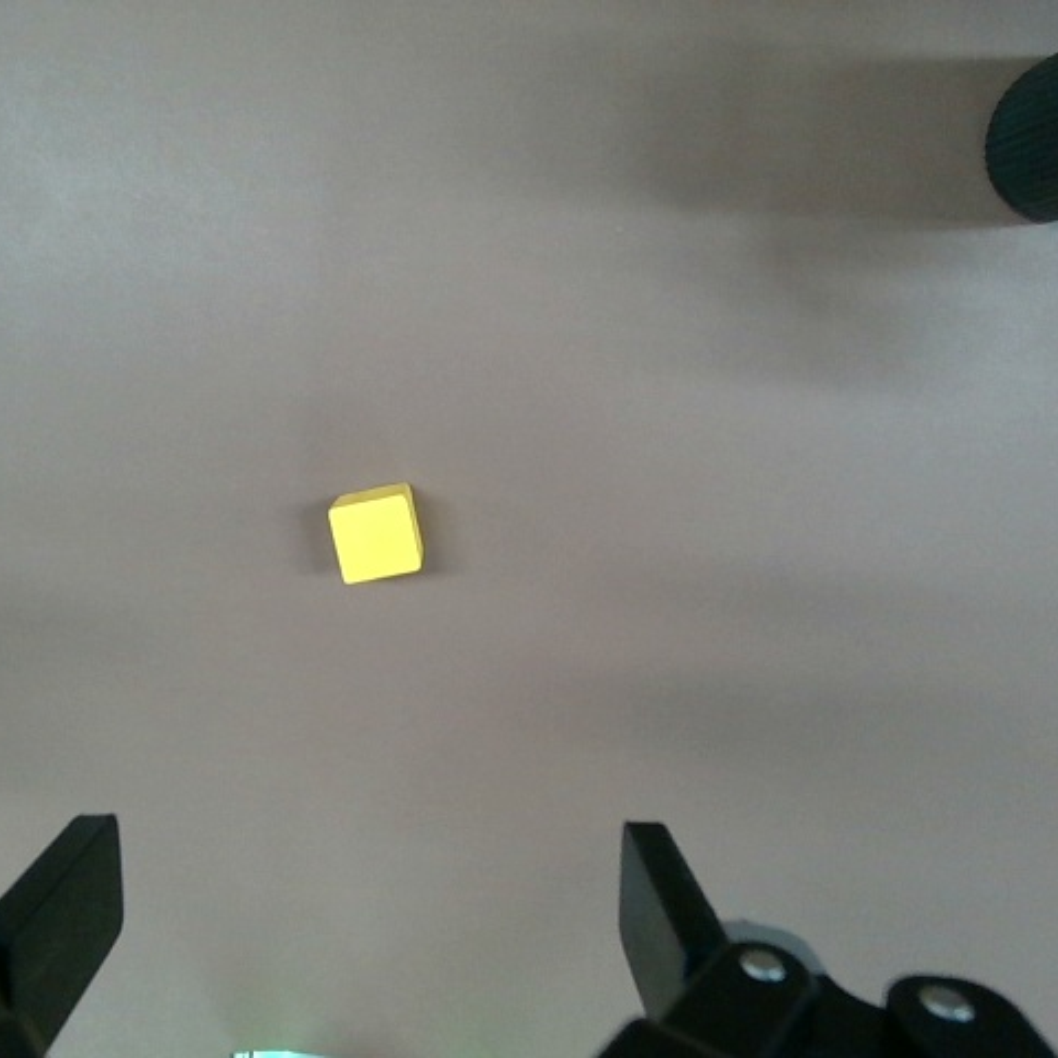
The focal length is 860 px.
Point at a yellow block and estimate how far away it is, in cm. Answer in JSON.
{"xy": [373, 523], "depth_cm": 52.4}
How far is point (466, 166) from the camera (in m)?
0.524
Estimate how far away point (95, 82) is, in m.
0.515
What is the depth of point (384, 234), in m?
0.534
